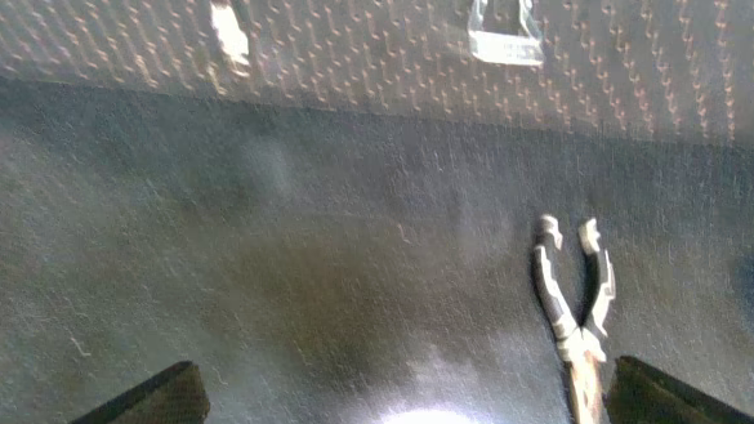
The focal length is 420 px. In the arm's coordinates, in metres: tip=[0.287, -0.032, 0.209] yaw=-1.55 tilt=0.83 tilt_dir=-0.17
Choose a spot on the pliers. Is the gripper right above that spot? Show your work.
Pliers: at (580, 339)
Spot straight below the gripper: (354, 382)
Gap right in the picture ≈ 0.160 m
Gap up in the picture ≈ 0.034 m
Picture right, in the arm's axes = (cos(yaw), sin(yaw)) = (cos(-1.55), sin(-1.55)) = (0.021, -1.000)
Picture up, in the arm's axes = (-sin(yaw), cos(yaw)) = (1.000, 0.021)
Move = gap right × picture right + gap up × picture up = 0.160 × (0.021, -1.000) + 0.034 × (1.000, 0.021) = (0.037, -0.159) m
Goal = tip + move = (0.287, -0.032) + (0.037, -0.159) = (0.324, -0.191) m
Distance to move = √(0.037² + (-0.159)²) = 0.163 m
Lined up (within 0.02 m)? 0.163 ≥ 0.02, so no
